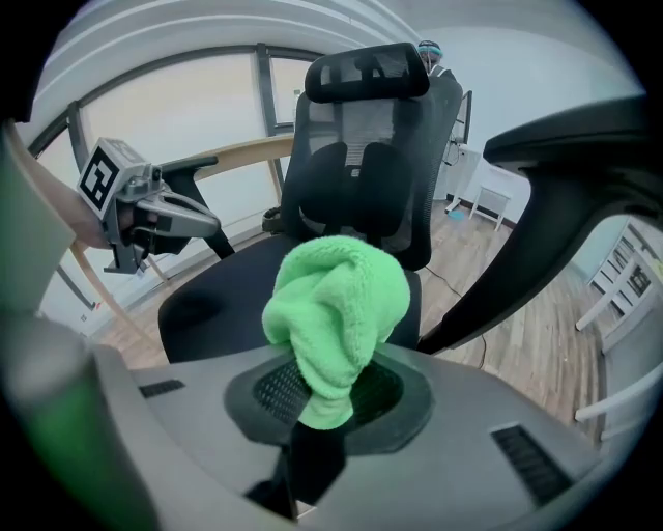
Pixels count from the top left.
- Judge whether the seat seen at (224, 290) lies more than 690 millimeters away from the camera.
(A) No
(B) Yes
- (A) No
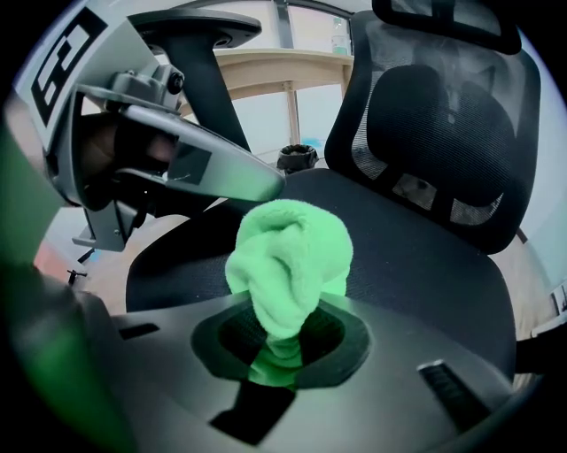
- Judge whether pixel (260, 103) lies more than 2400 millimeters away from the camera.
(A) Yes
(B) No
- (B) No
